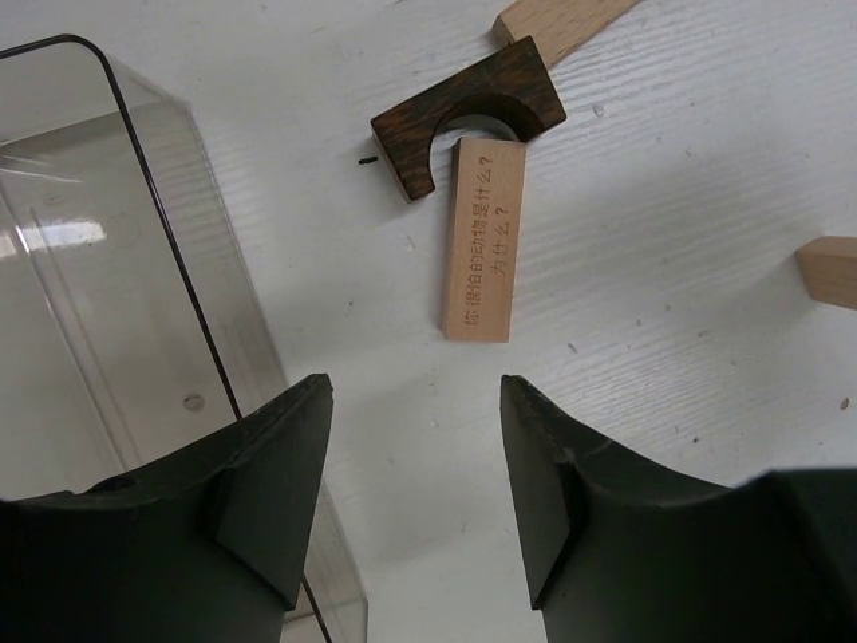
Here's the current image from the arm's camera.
tool tip to the light-tan wood block located at x=489, y=166	9 centimetres
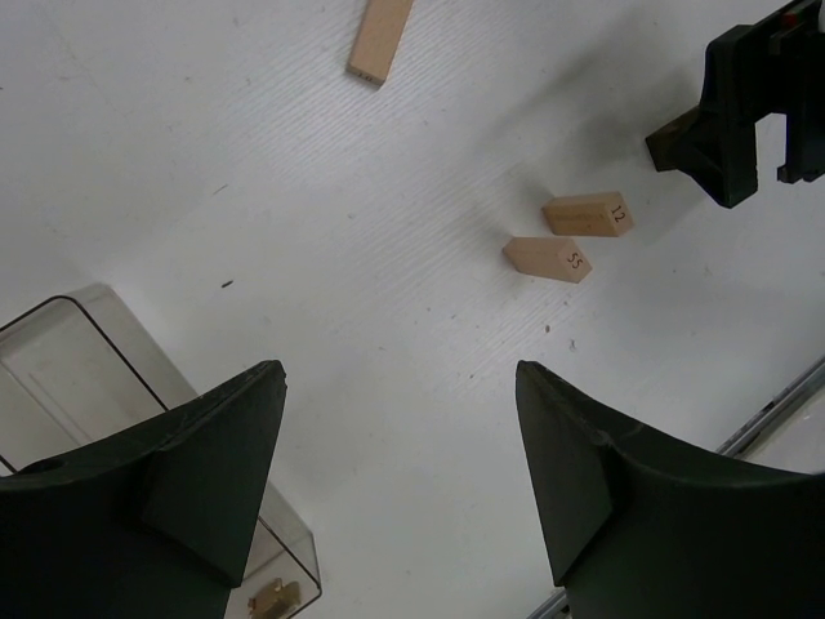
tool tip to the block located at x=551, y=258	19 centimetres
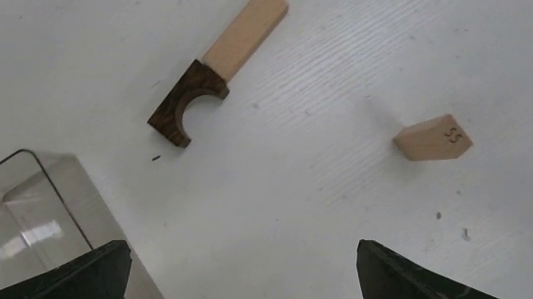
tool tip to the light-tan wood block located at x=266, y=9	22 centimetres
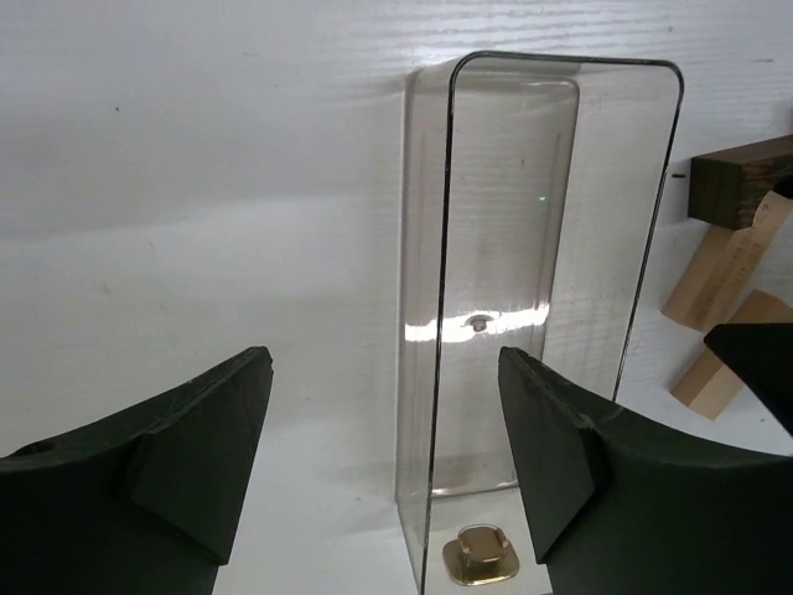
tool tip to the light-tan wood block located at x=722, y=265	19 centimetres
